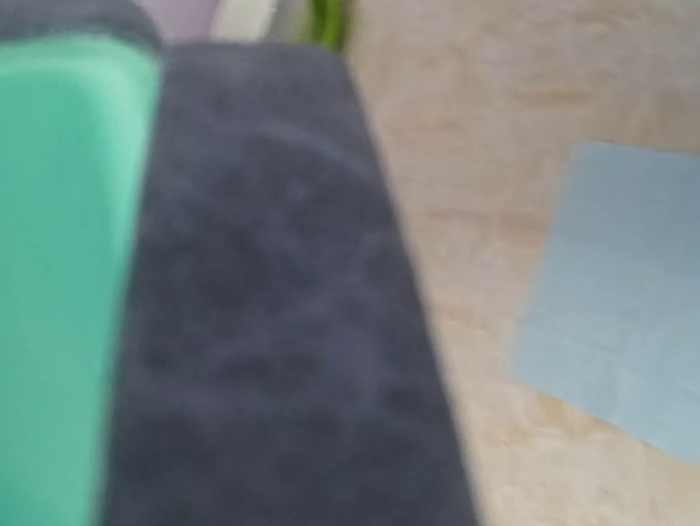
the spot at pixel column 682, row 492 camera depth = 32.6 centimetres
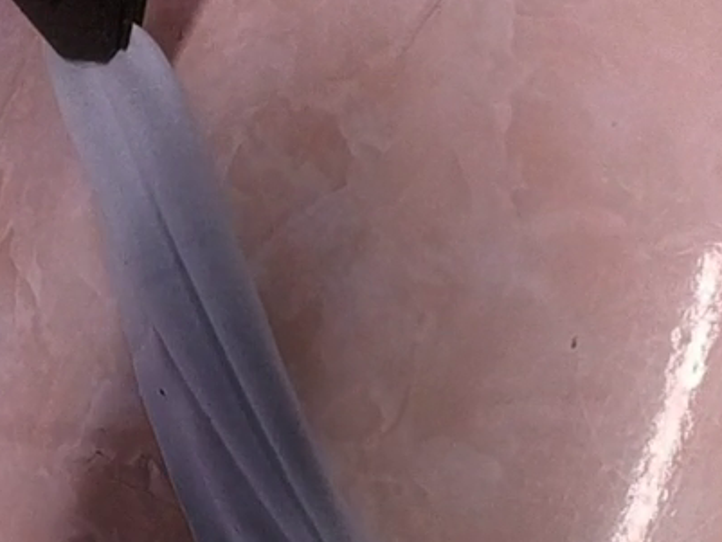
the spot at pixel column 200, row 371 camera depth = 13.6 centimetres
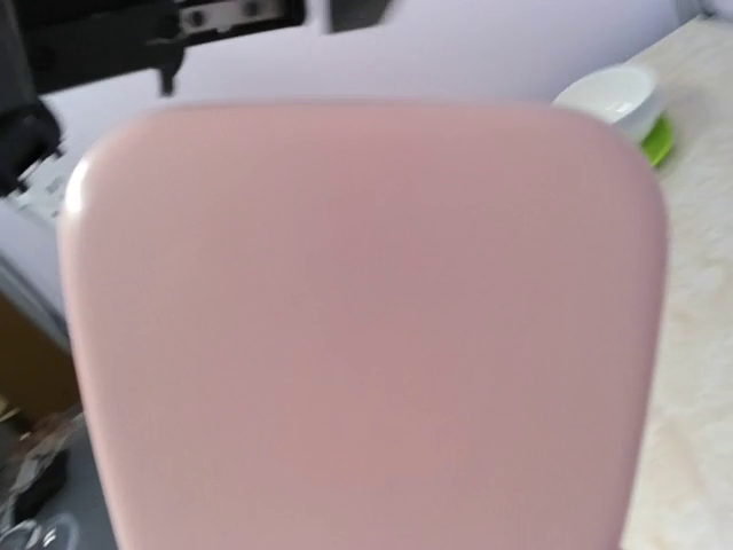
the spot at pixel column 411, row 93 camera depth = 75.4 centimetres
